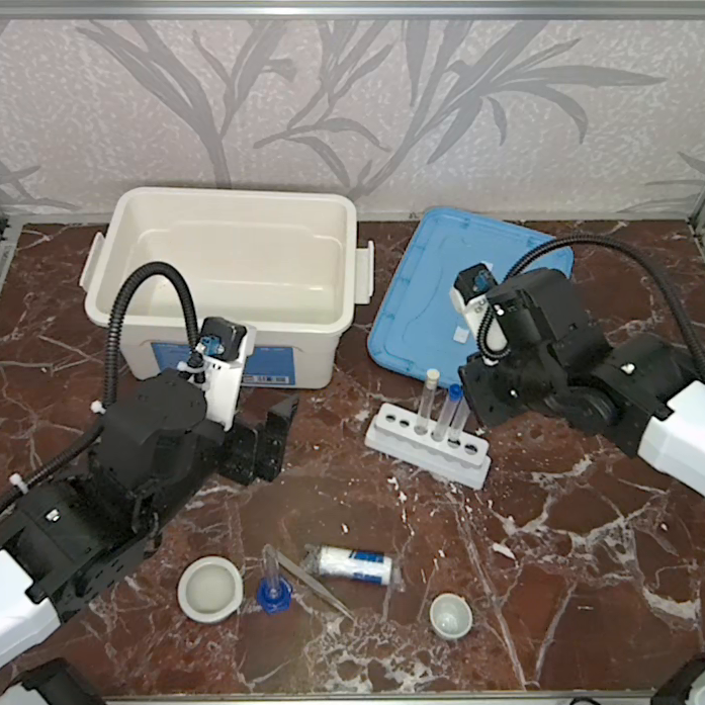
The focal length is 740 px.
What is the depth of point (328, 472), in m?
0.960
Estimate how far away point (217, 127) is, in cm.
115.9
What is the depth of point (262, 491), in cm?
94.5
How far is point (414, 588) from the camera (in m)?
0.864
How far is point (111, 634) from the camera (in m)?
0.835
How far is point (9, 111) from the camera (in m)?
1.124
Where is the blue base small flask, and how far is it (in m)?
(274, 595), 0.859 m
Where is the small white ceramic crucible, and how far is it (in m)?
(451, 614), 0.838 m
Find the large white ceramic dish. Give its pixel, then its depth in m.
(210, 589), 0.852 m
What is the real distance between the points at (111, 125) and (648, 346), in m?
0.865
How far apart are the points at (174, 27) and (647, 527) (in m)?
0.894
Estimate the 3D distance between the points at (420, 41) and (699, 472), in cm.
72.2
